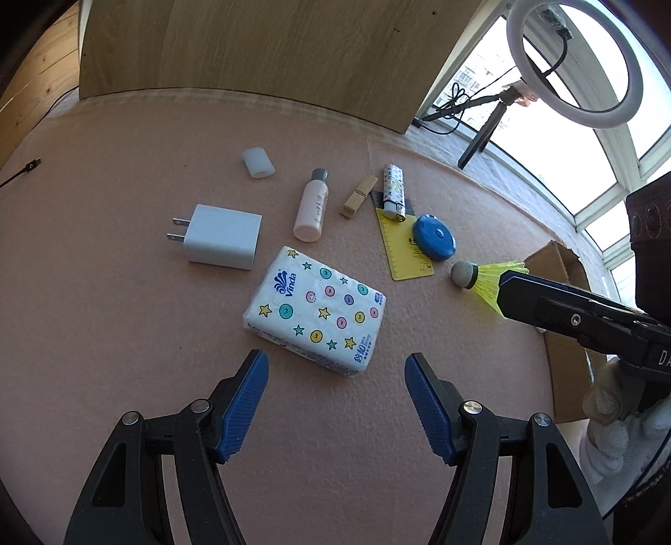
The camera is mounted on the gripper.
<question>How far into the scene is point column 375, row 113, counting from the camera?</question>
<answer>31 centimeters.</answer>
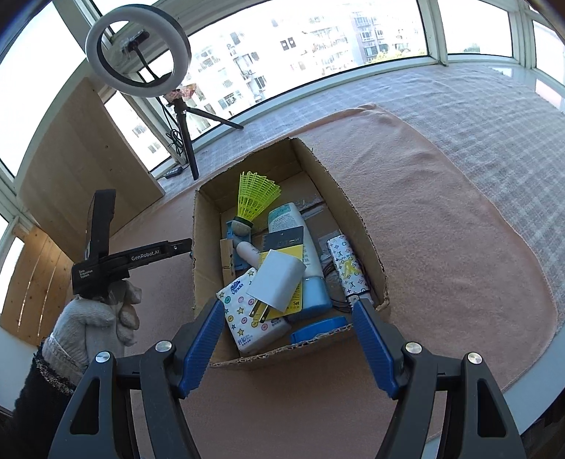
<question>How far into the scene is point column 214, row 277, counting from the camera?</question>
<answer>26 centimeters.</answer>
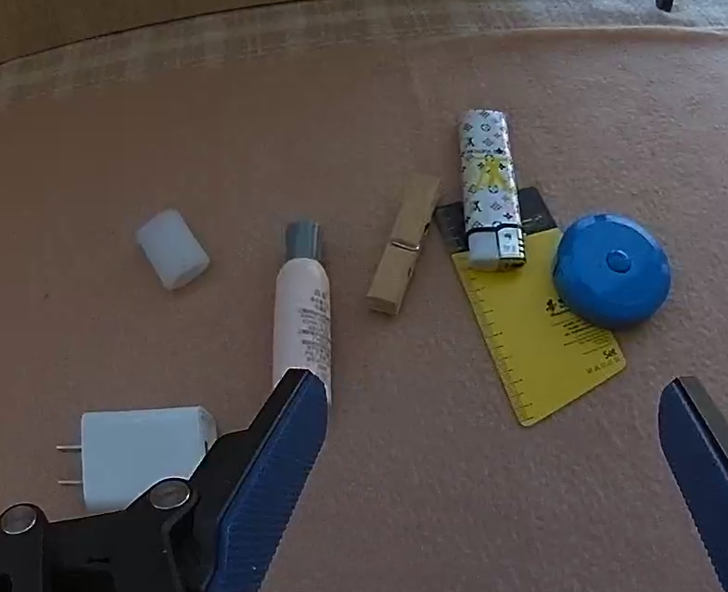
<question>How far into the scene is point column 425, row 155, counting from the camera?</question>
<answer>25 centimeters.</answer>
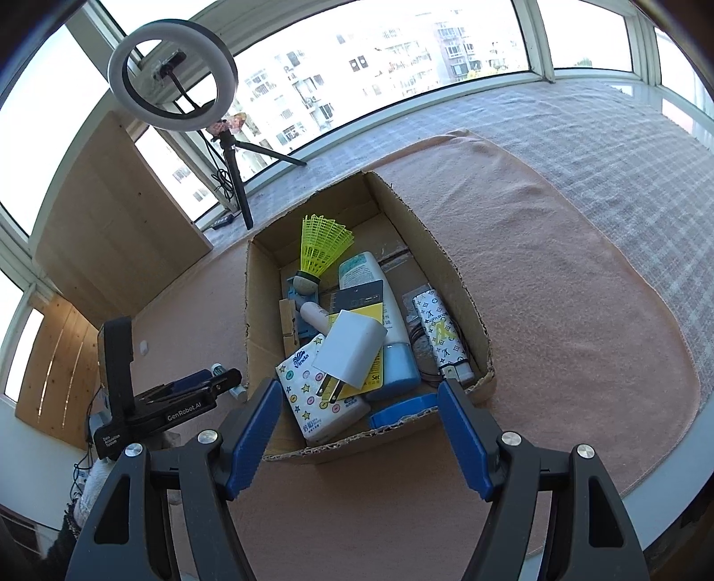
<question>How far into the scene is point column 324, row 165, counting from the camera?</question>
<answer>49 centimeters.</answer>
